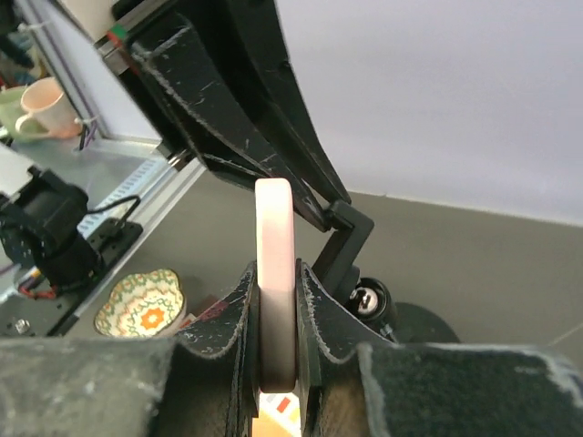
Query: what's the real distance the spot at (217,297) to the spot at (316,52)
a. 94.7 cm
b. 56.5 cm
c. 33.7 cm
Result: c
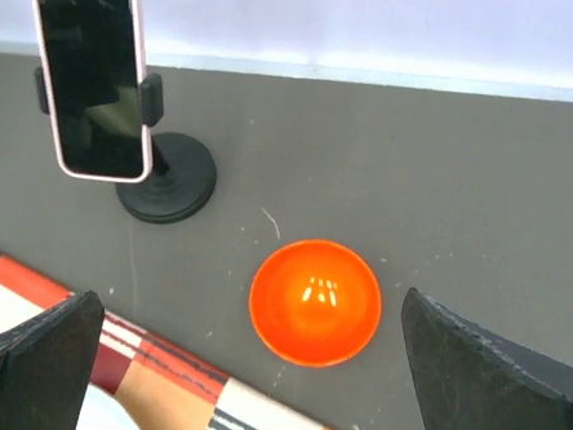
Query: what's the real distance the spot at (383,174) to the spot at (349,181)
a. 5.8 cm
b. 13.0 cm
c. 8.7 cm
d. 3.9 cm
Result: d
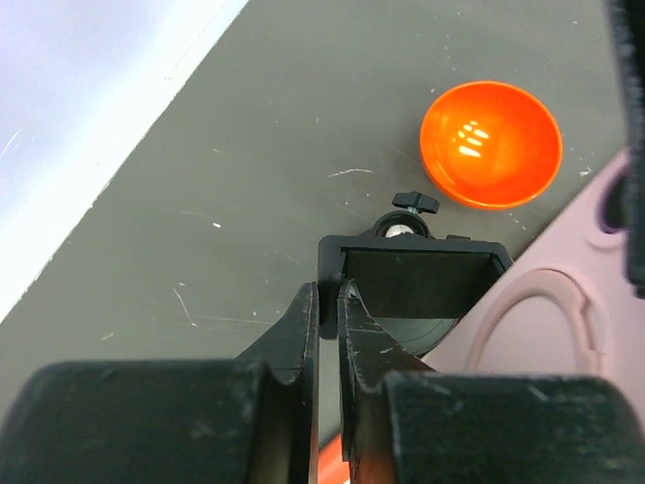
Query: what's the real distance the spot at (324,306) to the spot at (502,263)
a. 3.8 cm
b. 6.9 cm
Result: b
